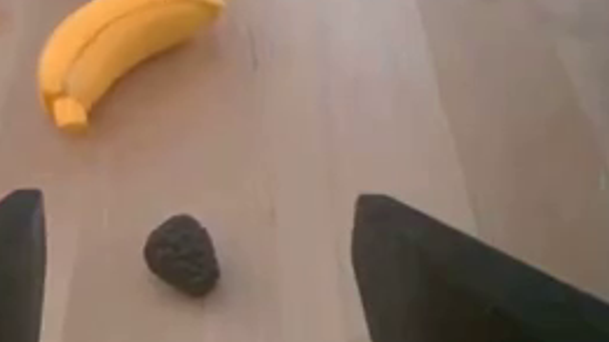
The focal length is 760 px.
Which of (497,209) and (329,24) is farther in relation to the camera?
(329,24)

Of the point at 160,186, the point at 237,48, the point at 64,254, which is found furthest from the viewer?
the point at 237,48

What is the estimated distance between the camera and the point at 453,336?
0.09 metres

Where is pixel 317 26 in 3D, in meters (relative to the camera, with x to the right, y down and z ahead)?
(0.005, -0.067, 0.359)

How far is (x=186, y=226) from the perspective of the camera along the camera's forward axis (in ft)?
0.86

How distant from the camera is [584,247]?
0.28 metres

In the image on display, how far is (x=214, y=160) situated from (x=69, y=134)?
6.7 cm

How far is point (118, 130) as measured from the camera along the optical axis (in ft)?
1.05

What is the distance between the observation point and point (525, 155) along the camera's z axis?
307mm

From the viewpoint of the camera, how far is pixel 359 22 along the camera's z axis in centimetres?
36.0

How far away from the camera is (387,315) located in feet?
0.33

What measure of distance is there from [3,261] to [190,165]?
229 millimetres

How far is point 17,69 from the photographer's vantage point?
348 millimetres

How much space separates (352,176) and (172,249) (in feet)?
0.26

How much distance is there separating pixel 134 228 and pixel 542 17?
0.20 metres

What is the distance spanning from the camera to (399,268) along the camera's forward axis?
3.85 inches

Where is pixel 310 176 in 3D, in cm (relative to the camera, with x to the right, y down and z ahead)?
(0.1, 0.2, 30.1)

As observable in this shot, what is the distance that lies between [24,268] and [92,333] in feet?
0.59

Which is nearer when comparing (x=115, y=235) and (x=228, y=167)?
(x=115, y=235)

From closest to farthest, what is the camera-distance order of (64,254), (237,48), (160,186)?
(64,254)
(160,186)
(237,48)

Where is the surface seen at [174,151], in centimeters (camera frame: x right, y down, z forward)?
(-5.4, -0.8, 31.1)

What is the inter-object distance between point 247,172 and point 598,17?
16.8 centimetres

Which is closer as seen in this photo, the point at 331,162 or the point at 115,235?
the point at 115,235
